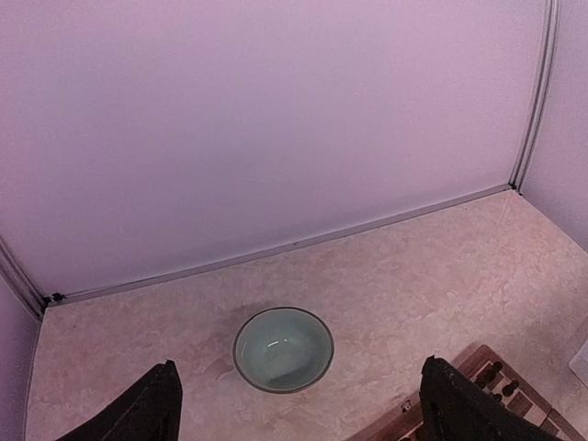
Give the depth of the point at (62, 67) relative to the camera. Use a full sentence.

The point at (62, 67) is at a depth of 0.324 m.

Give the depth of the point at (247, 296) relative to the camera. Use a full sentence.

The point at (247, 296) is at a depth of 0.511 m.

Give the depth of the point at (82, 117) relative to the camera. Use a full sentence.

The point at (82, 117) is at a depth of 0.374 m.

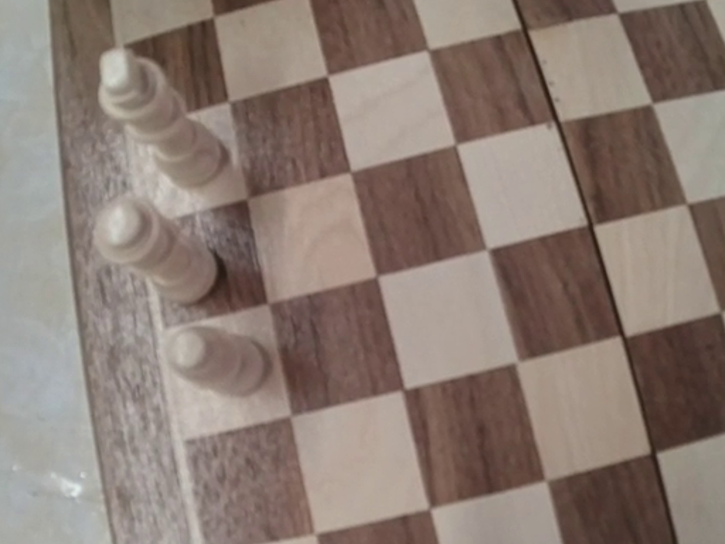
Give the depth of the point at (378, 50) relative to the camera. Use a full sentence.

The point at (378, 50) is at a depth of 0.205 m.

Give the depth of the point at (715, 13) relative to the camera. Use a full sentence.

The point at (715, 13) is at a depth of 0.201 m.

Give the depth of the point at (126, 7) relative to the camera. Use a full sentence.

The point at (126, 7) is at a depth of 0.218 m.

